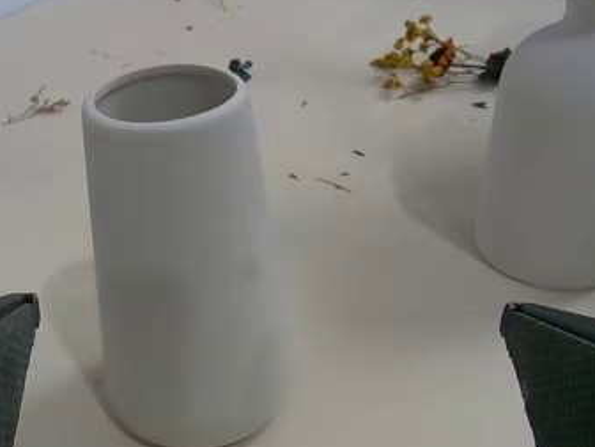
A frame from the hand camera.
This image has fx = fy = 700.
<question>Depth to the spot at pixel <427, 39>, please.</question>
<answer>55.8 cm</answer>
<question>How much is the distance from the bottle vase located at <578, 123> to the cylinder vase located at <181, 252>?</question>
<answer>17.4 cm</answer>
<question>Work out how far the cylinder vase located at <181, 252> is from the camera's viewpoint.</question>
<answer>21.6 cm</answer>
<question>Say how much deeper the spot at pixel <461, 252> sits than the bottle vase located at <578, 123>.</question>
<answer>6.7 cm</answer>
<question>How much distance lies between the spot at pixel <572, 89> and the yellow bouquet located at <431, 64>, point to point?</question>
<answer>24.3 cm</answer>
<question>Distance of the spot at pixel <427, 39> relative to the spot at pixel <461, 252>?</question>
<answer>25.0 cm</answer>
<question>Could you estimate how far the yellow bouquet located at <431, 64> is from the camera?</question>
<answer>52.7 cm</answer>
